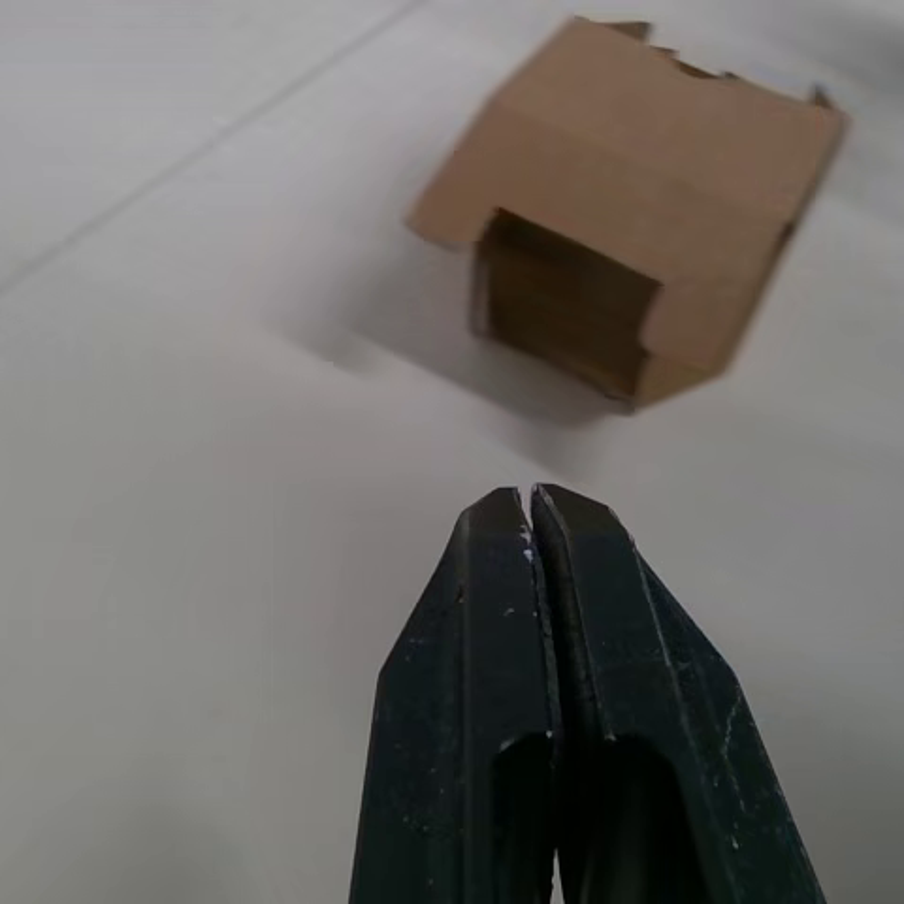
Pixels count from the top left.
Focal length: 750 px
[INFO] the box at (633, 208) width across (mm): 97
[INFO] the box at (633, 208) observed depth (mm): 210
